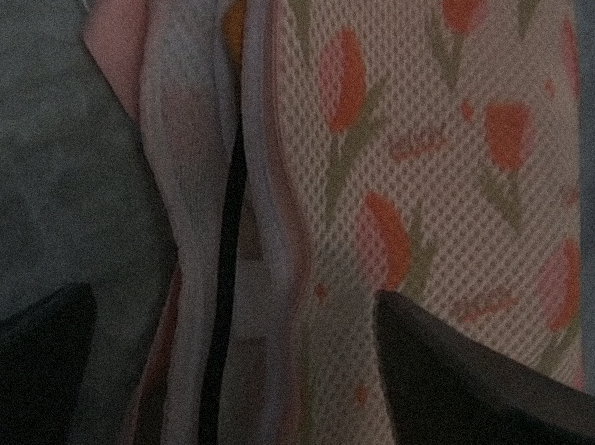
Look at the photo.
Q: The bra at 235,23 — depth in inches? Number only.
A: 5.6
